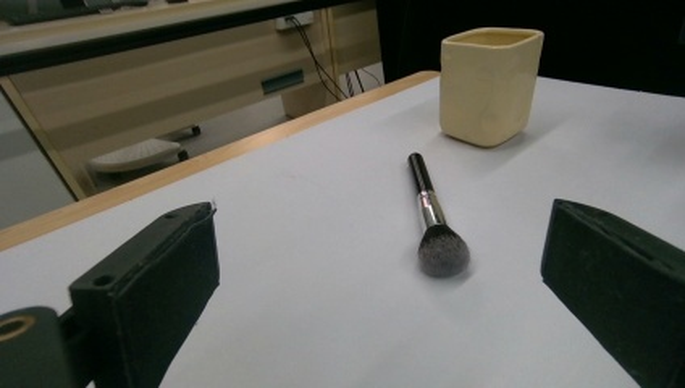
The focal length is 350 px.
Which is closest to the camera between the cup seen at 488,55 and the makeup brush seen at 443,249?
Answer:
The makeup brush
